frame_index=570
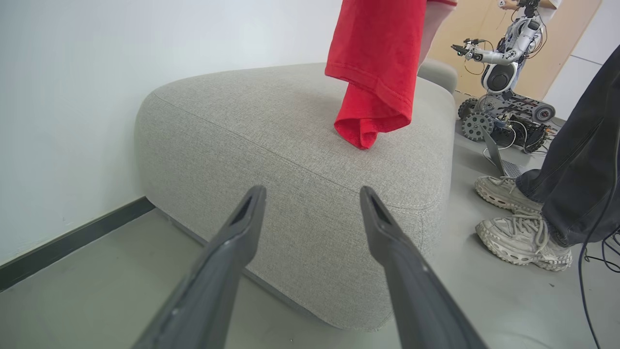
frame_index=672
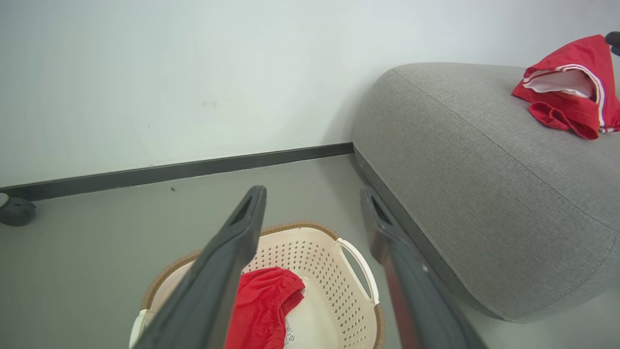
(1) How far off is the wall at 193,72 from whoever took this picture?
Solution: 17.8 inches
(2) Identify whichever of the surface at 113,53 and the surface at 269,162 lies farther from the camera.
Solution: the surface at 269,162
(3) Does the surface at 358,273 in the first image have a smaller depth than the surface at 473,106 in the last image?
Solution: yes
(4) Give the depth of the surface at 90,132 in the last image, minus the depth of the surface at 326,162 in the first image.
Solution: 5.9 inches
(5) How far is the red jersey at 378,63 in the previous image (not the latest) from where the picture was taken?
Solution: 10.3 inches
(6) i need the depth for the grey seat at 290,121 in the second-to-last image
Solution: 13.7 inches
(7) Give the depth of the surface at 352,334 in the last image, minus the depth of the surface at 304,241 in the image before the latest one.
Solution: 2.9 inches
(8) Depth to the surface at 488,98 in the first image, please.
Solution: 54.8 inches
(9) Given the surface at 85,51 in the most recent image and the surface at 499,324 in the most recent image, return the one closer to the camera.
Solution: the surface at 85,51 in the most recent image
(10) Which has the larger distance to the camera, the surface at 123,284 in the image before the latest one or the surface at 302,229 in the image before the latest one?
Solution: the surface at 123,284 in the image before the latest one
